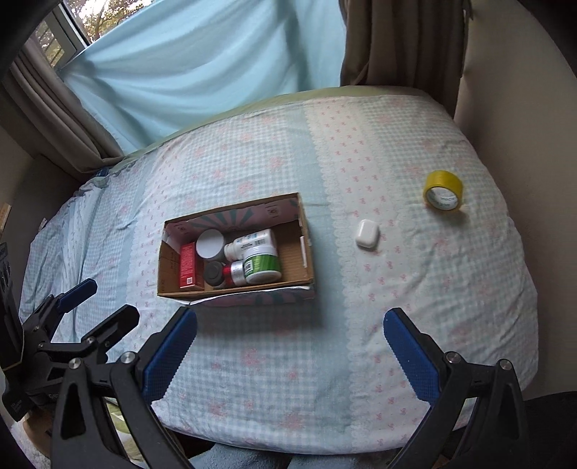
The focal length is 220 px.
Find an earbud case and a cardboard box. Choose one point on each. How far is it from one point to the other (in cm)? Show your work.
Earbud case: pixel (367, 233), depth: about 42.0 cm
Cardboard box: pixel (236, 245), depth: about 43.8 cm
Gap in the image plane: about 26.2 cm
Depth gap = 43.8 - 42.0 = 1.8 cm
Total distance = sqrt(gap in the image plane^2 + depth gap^2) = sqrt(26.2^2 + 1.8^2) = 26.3 cm
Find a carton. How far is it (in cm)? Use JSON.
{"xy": [189, 267], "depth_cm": 44.7}
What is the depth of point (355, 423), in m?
0.299
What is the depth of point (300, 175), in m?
0.519
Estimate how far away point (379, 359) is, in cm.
34.0
